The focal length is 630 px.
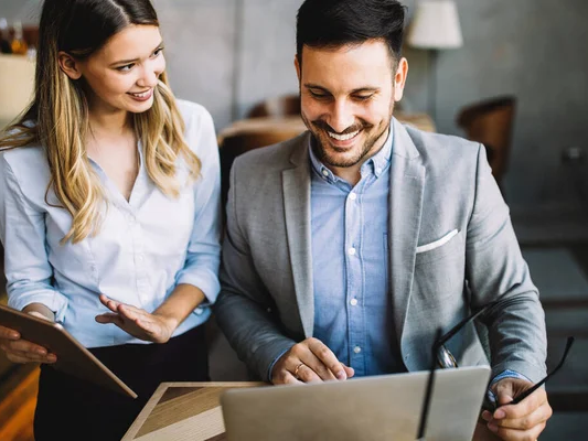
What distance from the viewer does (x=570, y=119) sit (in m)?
4.96

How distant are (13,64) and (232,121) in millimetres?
1886

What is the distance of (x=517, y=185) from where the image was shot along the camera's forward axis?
5.17 metres

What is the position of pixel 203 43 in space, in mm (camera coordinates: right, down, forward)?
(-747, -1462, 5233)

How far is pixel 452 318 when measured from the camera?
1.48 meters

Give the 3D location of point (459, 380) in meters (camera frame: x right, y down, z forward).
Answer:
(0.24, 0.23, 0.91)

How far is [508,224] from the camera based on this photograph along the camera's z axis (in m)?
1.47

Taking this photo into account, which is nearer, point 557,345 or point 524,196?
point 557,345

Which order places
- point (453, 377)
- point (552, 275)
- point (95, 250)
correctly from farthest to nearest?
point (552, 275) > point (95, 250) > point (453, 377)

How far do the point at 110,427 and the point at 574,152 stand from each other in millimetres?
4464

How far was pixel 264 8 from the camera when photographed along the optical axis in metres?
5.09

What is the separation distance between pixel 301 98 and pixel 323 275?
42 cm

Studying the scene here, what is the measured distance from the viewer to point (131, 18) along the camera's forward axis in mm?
1370

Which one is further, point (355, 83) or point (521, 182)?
point (521, 182)

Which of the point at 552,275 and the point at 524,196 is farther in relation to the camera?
the point at 524,196

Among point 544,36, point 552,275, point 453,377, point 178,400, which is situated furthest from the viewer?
point 544,36

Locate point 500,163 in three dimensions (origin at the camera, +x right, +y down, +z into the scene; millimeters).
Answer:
(1368, -377, 4185)

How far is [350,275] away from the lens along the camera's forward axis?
4.86 ft

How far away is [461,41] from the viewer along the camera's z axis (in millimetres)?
4892

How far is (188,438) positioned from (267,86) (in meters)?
4.39

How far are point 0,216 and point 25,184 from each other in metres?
0.11

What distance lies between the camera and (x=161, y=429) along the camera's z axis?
1.17 m

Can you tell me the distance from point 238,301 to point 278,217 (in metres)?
0.25
